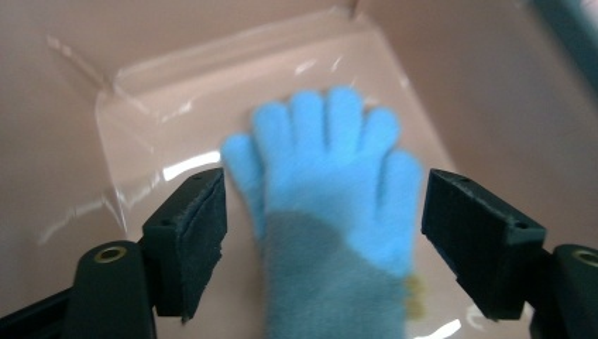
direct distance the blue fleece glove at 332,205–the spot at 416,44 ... 10.6 cm
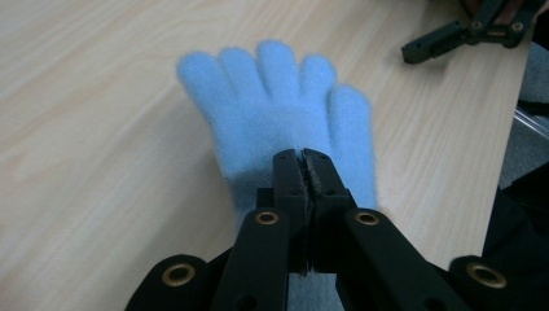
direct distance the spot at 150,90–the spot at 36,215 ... 9.2 cm
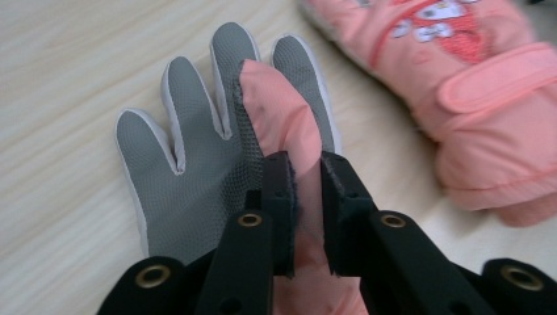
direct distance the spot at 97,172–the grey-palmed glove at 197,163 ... 6.6 cm
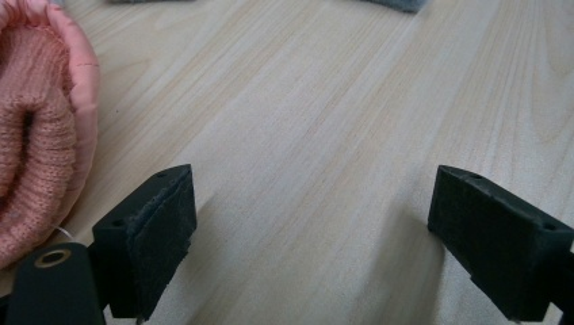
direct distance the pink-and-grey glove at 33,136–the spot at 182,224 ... 4.3 cm
